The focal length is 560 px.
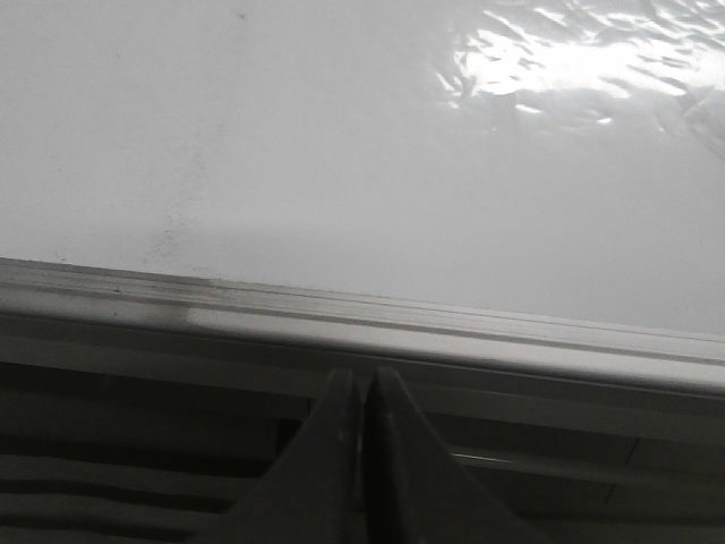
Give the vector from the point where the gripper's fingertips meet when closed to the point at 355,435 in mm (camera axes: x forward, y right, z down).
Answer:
(-30, -1, -4)

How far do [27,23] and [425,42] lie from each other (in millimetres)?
151

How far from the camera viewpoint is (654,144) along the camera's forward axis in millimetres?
201

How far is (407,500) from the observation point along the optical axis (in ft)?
0.227

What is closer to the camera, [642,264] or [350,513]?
[350,513]

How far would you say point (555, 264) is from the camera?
19.7 centimetres

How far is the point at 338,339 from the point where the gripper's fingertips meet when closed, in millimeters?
78

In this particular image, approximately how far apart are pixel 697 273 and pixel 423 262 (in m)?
0.094

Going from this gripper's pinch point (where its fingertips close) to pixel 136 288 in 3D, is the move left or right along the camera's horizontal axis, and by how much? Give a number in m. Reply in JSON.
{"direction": "left", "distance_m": 0.076}

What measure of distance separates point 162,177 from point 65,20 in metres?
0.072

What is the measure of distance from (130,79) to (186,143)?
33 mm

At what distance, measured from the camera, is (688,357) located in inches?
7.49

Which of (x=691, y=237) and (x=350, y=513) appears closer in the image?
(x=350, y=513)

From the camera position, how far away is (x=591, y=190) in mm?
200

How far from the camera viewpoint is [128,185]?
0.205 metres

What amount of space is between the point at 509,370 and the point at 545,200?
0.061m

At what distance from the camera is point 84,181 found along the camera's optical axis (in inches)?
8.10

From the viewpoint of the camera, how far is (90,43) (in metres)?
0.212

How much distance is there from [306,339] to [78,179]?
10.3cm

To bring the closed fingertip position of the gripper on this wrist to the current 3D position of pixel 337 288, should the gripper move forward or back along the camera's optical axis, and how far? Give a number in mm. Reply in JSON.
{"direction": "forward", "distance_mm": 82}

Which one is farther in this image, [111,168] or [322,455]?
[111,168]

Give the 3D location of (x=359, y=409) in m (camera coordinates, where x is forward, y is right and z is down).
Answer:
(0.097, -0.001, 0.028)

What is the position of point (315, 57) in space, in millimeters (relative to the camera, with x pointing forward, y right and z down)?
(210, -18, -72)

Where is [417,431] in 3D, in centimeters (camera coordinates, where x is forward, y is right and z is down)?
(8.7, 0.8, 2.8)

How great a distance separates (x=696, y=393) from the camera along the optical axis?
187mm
